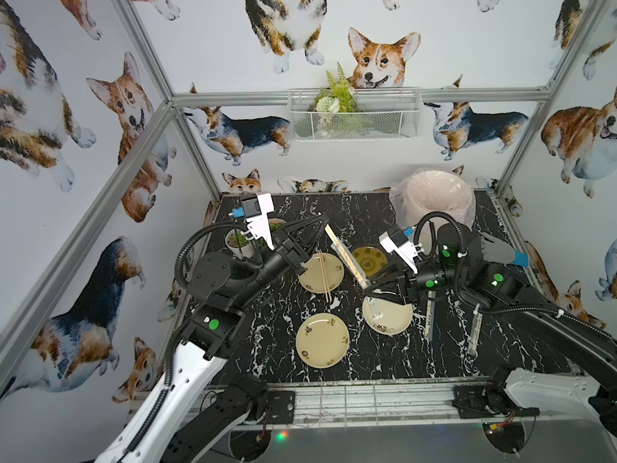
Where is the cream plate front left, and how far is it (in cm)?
(321, 337), 85.7 cm
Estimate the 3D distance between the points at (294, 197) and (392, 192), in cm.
45.9
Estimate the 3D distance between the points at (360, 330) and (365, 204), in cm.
51.3
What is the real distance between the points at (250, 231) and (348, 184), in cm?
82.3
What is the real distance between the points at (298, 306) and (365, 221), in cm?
40.8
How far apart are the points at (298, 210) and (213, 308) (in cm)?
78.5
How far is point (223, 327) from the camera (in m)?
0.454
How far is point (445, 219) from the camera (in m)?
0.492
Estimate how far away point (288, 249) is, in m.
0.470
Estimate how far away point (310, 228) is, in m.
1.136
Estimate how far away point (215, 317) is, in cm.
46.5
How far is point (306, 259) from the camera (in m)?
0.523
